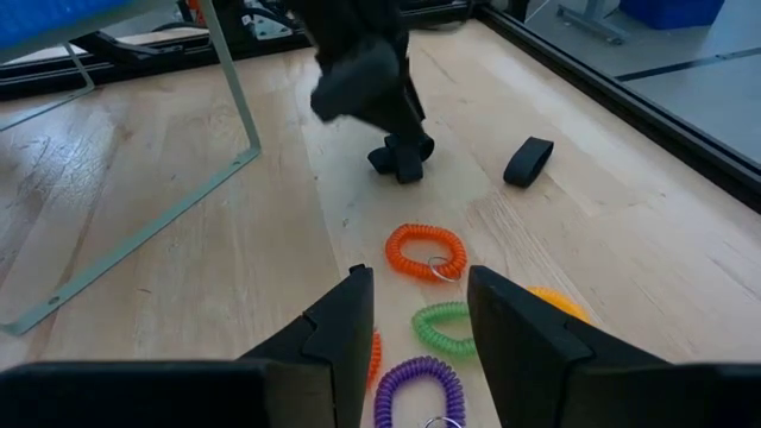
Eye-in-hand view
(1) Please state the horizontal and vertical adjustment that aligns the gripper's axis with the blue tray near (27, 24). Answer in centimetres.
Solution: The gripper should go 18.1 centimetres to the left and 7.8 centimetres up.
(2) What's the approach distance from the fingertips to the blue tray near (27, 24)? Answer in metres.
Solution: That'd be 0.108 metres.
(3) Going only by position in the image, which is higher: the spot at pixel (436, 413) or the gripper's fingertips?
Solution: The gripper's fingertips are higher in the image.
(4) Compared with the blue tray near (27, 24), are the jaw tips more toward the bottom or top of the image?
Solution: The jaw tips are closer to the bottom edge than the blue tray near (27, 24).
